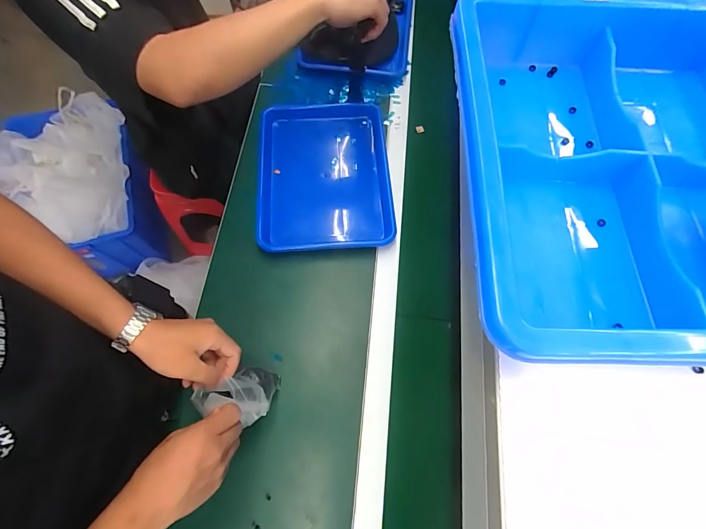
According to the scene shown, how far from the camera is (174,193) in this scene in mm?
999

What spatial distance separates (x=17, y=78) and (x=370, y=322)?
224.4 cm

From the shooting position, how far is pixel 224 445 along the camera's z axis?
379 mm

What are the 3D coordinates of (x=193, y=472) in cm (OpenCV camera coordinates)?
(-15.6, 20.4, 34.8)

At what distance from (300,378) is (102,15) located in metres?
0.575

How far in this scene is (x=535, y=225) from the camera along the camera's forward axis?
20.1 cm

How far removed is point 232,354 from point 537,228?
37.2cm

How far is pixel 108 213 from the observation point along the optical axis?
108.7 centimetres

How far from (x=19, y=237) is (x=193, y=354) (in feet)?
0.685

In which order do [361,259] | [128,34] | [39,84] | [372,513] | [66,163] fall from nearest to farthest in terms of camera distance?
[128,34]
[372,513]
[361,259]
[66,163]
[39,84]

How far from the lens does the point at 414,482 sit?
0.539m

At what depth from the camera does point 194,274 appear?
1287 millimetres

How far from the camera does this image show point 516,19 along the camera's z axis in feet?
0.731

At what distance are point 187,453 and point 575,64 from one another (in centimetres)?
46.2

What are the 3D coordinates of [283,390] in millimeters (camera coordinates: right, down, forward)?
(-113, 204, 572)

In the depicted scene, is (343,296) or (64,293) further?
(343,296)

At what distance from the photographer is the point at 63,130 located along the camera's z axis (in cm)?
119.4

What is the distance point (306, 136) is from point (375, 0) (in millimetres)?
299

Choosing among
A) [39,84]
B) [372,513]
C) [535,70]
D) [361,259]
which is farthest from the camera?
[39,84]

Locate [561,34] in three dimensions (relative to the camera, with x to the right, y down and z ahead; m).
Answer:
(0.135, -0.149, 0.230)

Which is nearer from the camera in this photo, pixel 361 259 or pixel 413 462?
pixel 413 462

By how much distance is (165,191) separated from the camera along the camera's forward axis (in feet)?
3.311
